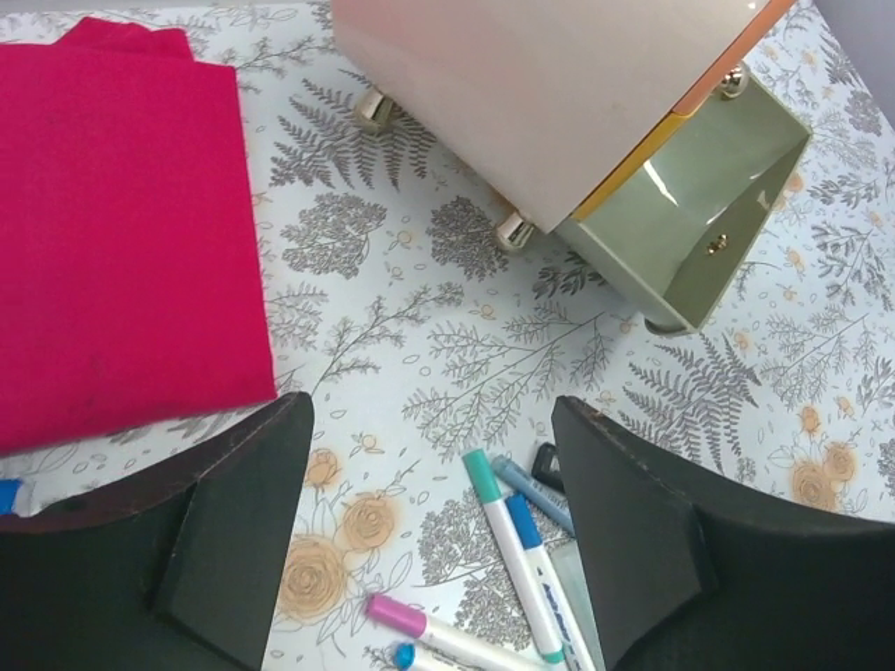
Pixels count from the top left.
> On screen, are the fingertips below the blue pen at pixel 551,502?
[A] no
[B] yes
[A]
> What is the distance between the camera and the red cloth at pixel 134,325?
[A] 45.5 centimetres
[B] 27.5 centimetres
[B]
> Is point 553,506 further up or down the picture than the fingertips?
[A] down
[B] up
[A]
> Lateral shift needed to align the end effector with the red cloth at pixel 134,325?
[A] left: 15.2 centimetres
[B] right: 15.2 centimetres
[A]
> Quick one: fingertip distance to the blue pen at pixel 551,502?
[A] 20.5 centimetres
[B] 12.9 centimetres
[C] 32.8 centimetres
[A]
